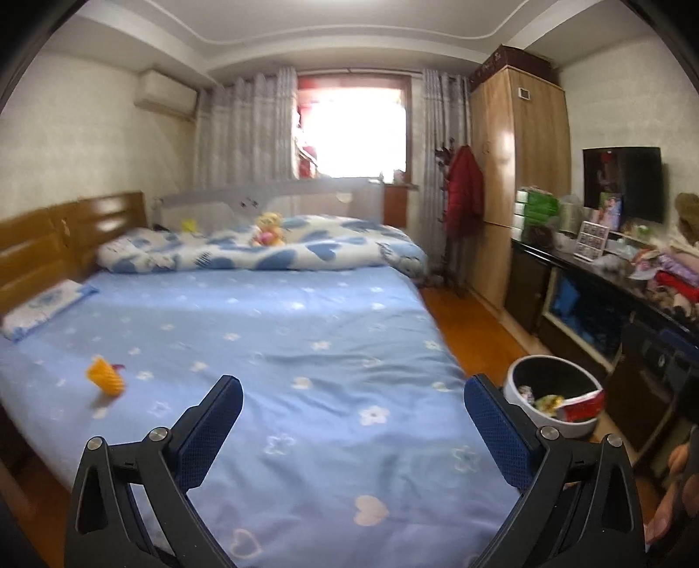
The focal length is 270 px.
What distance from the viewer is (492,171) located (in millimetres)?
1643

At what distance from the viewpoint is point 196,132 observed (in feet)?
6.296

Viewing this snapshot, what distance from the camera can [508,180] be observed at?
1.467 metres

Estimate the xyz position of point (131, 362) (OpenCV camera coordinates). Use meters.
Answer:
(-0.500, 0.143, 0.447)

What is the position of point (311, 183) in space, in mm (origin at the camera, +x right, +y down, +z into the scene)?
(-260, -749, 1613)

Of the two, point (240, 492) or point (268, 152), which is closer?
point (240, 492)

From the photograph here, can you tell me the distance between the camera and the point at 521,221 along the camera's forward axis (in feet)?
4.554

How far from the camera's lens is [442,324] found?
170.8cm

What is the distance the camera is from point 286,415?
1.142 ft

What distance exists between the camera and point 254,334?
605 mm

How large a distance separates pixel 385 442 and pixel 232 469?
190 mm

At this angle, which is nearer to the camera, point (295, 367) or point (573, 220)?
point (295, 367)

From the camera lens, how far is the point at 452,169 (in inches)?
72.79

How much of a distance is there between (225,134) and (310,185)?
1.303 meters

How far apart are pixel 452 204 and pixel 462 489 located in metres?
2.006

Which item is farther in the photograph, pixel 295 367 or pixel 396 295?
pixel 396 295

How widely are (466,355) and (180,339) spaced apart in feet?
4.357
